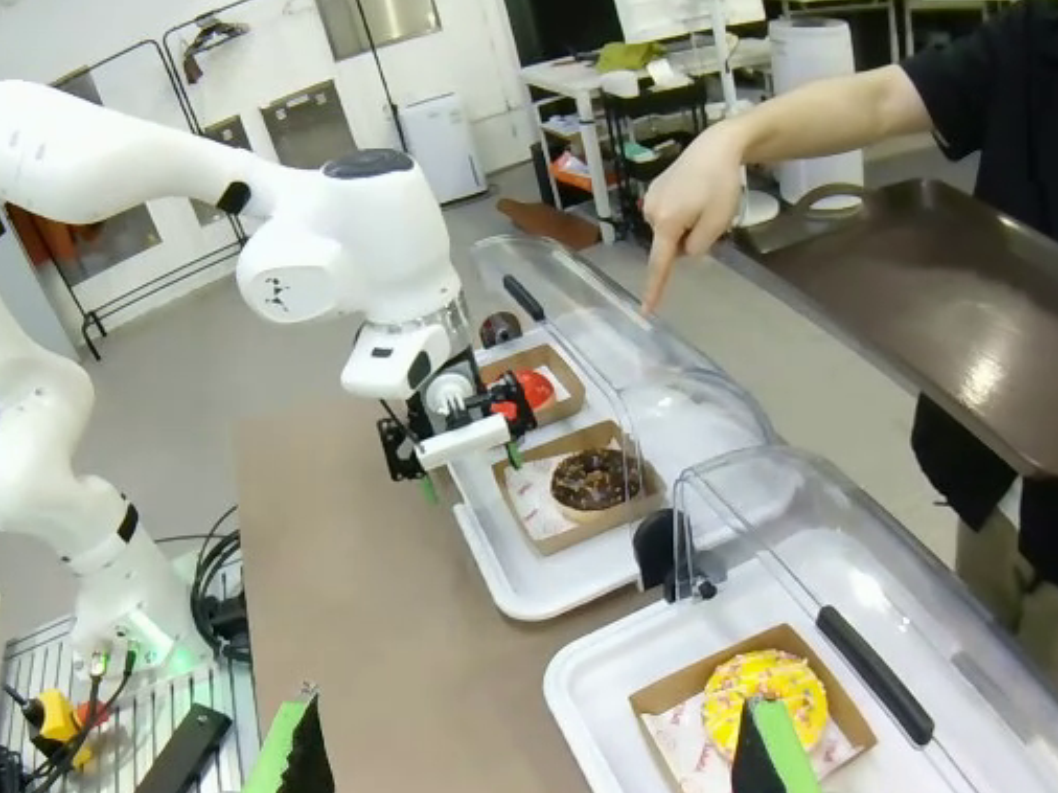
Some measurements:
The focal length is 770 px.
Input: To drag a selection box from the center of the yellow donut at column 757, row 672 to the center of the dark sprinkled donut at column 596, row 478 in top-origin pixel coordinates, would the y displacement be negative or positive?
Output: Negative.
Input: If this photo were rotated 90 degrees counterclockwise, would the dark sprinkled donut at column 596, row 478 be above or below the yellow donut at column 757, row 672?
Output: Below.
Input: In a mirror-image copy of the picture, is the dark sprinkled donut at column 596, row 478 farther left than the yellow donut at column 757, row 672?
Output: No.
